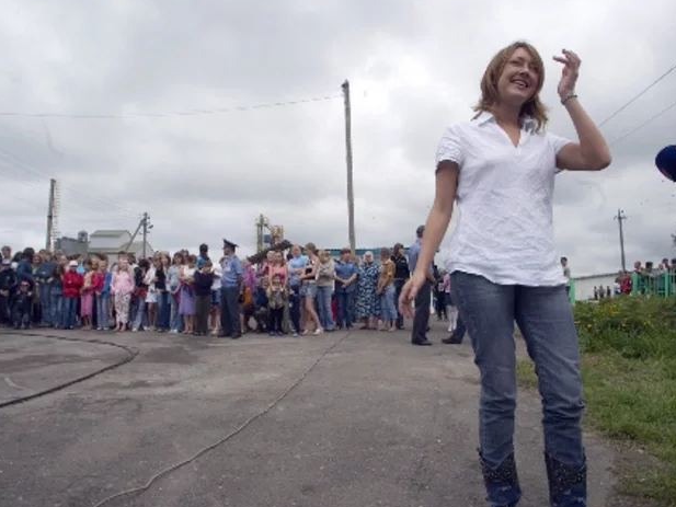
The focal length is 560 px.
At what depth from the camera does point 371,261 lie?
41.6 feet

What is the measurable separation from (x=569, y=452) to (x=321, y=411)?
104 inches

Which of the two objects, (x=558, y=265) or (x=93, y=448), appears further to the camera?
(x=93, y=448)

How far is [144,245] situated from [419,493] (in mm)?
53515

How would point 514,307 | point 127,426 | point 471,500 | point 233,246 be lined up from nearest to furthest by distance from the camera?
point 514,307 < point 471,500 < point 127,426 < point 233,246

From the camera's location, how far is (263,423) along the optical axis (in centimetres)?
430

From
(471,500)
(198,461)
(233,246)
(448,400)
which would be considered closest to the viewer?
(471,500)

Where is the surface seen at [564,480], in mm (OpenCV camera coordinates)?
(923, 924, 2291)

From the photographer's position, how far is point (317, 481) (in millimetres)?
3176

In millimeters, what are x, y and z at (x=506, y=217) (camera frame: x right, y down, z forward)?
(721, -154, 2407)

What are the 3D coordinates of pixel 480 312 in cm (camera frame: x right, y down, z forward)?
(60, 25, 236)

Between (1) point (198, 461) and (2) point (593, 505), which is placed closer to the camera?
(2) point (593, 505)

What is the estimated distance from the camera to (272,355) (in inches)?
310

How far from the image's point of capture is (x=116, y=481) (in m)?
3.15

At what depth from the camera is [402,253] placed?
1177 centimetres

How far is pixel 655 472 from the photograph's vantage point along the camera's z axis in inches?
128

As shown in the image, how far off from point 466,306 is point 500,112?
3.08 ft

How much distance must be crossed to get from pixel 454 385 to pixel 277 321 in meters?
6.06

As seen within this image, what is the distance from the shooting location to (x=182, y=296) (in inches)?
459

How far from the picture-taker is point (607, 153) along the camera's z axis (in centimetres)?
250

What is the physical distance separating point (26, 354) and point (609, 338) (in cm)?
848

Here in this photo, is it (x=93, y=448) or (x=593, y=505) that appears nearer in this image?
(x=593, y=505)

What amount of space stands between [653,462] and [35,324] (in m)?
13.5
